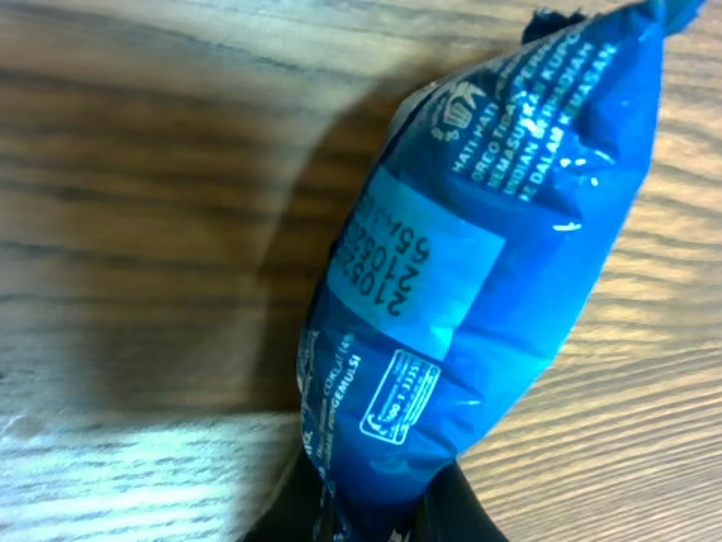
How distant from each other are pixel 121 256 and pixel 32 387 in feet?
0.09

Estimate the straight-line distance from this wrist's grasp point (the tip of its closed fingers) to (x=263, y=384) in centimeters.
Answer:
2.5

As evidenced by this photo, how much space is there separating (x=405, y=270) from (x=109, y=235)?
5.1 cm

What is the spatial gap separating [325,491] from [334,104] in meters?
0.06

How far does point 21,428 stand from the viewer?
0.09 meters

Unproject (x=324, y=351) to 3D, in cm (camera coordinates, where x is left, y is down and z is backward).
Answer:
(0.5, 1.1, -6.9)

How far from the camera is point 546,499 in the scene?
14.1 centimetres

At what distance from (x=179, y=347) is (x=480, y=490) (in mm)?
89

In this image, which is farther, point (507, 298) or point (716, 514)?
point (716, 514)

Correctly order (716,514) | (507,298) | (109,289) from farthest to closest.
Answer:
(716,514)
(109,289)
(507,298)

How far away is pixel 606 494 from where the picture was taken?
152 mm

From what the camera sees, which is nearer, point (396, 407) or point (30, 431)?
point (396, 407)

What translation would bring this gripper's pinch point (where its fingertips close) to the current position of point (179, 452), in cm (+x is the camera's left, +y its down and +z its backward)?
(3.8, 0.1, -0.2)

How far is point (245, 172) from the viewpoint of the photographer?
0.09 m

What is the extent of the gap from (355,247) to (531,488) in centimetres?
10.7

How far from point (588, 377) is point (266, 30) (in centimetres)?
11.6

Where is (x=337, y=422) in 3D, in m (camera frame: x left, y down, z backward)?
(0.003, 0.021, -0.068)

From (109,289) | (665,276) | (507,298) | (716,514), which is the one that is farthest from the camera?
(716,514)

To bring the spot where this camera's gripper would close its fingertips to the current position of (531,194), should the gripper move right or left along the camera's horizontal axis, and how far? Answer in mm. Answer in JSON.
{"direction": "right", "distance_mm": 18}

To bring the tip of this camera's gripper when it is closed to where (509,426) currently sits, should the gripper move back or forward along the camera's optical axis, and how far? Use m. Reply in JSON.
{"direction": "forward", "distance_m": 0.032}

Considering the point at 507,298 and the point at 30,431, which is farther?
the point at 30,431

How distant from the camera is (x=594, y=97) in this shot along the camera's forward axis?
5.5cm

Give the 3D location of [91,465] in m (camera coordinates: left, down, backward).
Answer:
(0.050, 0.036, -0.091)

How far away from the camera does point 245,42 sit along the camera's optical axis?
7.9 centimetres

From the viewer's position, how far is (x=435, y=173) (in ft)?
0.20

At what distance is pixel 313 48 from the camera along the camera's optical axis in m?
0.08

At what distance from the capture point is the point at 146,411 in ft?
0.30
